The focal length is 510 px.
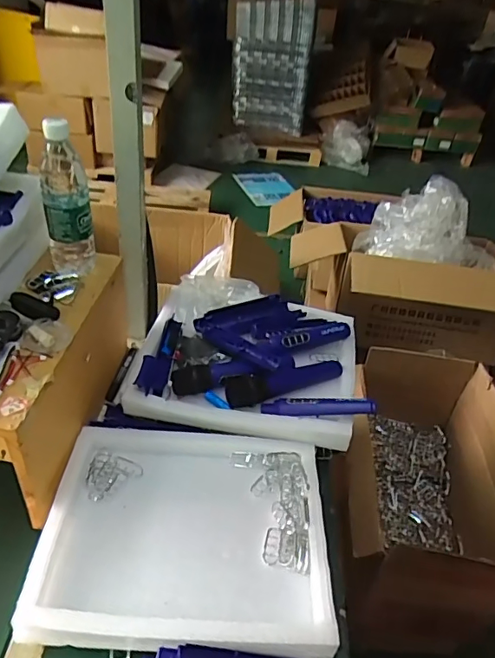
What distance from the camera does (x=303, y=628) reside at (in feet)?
1.841

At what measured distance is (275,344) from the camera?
2.833ft

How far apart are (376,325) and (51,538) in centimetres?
121.1

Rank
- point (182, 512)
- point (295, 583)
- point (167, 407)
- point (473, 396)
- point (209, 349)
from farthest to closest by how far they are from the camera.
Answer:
point (473, 396), point (209, 349), point (167, 407), point (182, 512), point (295, 583)

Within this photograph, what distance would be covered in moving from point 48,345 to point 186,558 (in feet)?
1.045

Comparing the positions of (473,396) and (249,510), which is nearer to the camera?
(249,510)

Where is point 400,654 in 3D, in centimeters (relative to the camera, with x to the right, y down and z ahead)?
(37.6, 80.0, 124.5)

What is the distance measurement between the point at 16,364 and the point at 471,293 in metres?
1.187

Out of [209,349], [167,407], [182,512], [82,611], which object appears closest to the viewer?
[82,611]

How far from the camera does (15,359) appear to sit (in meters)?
0.626

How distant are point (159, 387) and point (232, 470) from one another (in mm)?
168

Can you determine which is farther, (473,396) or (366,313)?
(366,313)

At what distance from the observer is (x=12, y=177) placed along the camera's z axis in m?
0.790

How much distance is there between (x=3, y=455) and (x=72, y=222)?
340 mm

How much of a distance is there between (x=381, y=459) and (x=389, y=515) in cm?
13.7

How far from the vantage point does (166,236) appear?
1.506m

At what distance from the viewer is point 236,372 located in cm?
79.8

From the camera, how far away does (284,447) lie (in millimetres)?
762

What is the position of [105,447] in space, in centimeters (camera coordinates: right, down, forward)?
(-20.9, 17.4, 74.5)

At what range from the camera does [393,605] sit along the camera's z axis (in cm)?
96.9

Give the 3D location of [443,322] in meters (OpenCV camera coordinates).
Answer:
(0.600, -0.020, 1.559)

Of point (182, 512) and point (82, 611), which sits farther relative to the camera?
point (182, 512)

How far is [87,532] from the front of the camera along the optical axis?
635mm
